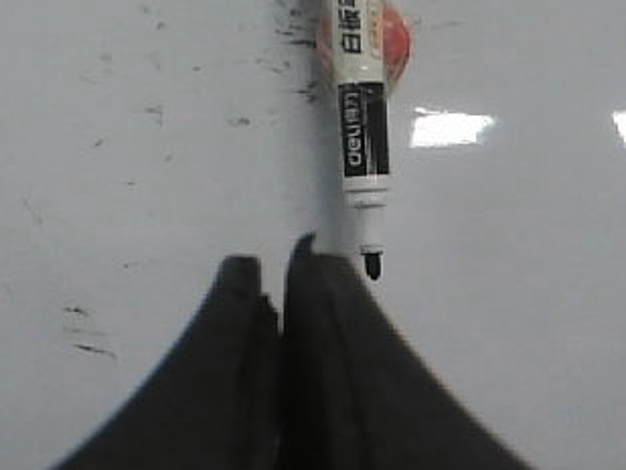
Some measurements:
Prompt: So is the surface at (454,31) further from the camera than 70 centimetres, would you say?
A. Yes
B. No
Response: B. No

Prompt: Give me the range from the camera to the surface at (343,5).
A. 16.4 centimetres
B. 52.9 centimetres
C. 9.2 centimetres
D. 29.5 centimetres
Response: D. 29.5 centimetres

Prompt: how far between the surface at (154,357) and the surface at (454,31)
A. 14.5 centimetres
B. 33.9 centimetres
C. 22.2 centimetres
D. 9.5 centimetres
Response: A. 14.5 centimetres

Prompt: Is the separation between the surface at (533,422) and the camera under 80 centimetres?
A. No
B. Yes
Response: B. Yes

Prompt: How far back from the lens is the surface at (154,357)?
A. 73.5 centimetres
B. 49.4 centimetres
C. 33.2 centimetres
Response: C. 33.2 centimetres

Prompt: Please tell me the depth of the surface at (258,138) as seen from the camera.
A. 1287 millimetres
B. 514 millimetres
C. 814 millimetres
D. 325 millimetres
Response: D. 325 millimetres

